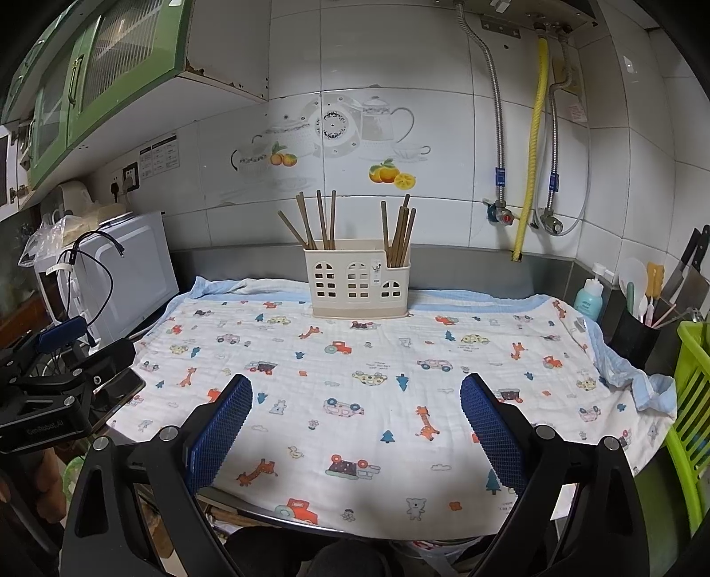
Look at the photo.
Query: How far into the scene is the spot at pixel (x=310, y=103), counting from the camera, in centimetres?
Result: 47.6
Query: Given the spot at pixel (x=262, y=258) and the spot at pixel (x=487, y=326), return the one closer to the camera.
Result: spot at pixel (x=487, y=326)
Query: Need depth of the spot at pixel (x=582, y=313) from the camera. Measure in centimetres.
Result: 42.7
Query: Please estimate how far the spot at pixel (x=487, y=326) lies from the spot at pixel (x=262, y=258). Measure in centimetres.
Result: 53.3
